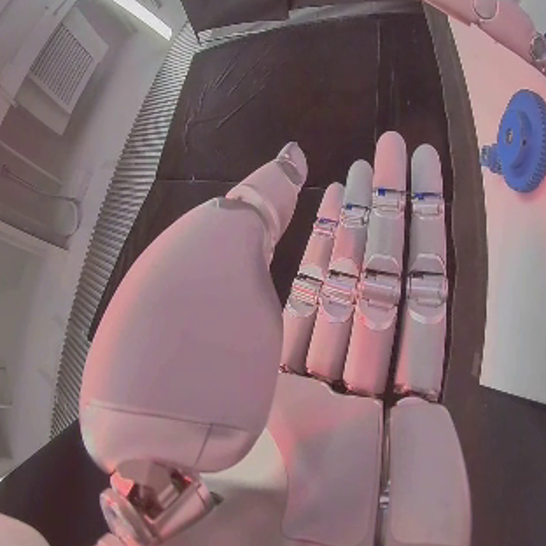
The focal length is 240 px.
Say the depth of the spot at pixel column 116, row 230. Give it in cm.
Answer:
The spot at pixel column 116, row 230 appears at a camera distance of 110.7cm.
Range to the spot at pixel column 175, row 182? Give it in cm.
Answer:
From the viewpoint of this photo, the spot at pixel column 175, row 182 is 99.5cm away.
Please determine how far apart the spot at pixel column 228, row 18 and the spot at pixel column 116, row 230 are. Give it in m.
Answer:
Between the spot at pixel column 228, row 18 and the spot at pixel column 116, row 230, the distance is 1.126m.
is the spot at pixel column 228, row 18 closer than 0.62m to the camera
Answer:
no
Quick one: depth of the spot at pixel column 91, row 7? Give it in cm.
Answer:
The camera sees the spot at pixel column 91, row 7 at a depth of 102.6cm.
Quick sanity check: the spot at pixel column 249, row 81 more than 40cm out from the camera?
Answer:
yes
